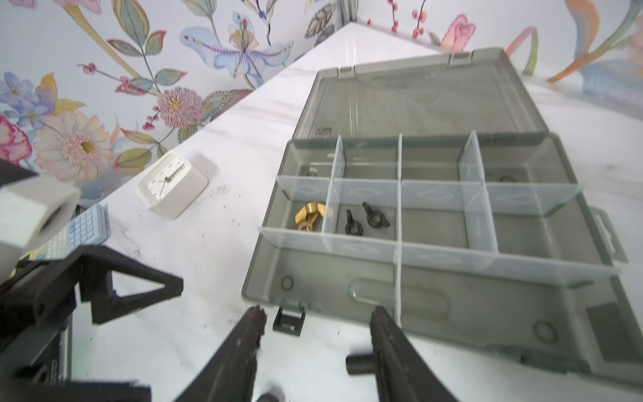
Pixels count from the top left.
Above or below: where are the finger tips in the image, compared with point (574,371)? above
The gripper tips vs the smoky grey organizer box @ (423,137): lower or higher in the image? lower
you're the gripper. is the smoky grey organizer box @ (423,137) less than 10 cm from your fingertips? no
